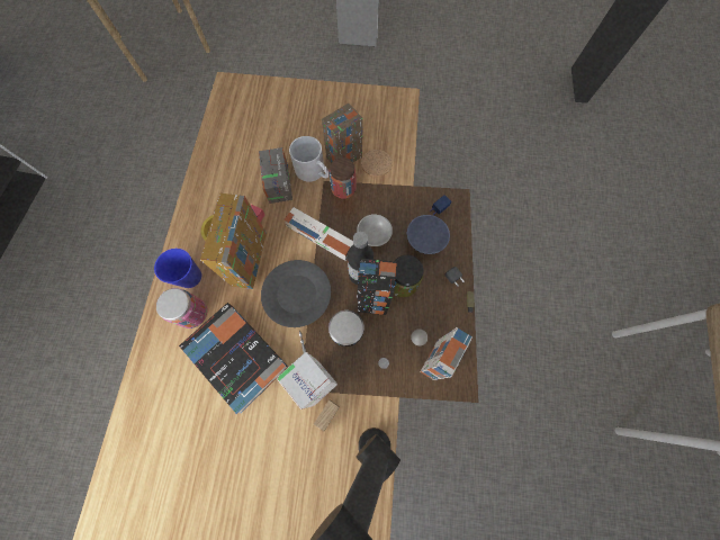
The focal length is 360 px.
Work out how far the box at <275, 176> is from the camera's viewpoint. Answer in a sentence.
Seen from the camera, the box at <275, 176> lies at a depth of 37.1 inches.
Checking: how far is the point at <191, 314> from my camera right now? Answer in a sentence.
Relative to the camera, the point at <191, 314> sits at a depth of 32.3 inches.
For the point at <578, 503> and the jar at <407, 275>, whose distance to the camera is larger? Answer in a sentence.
Checking the point at <578, 503> against the jar at <407, 275>, the farther from the camera turns out to be the point at <578, 503>.
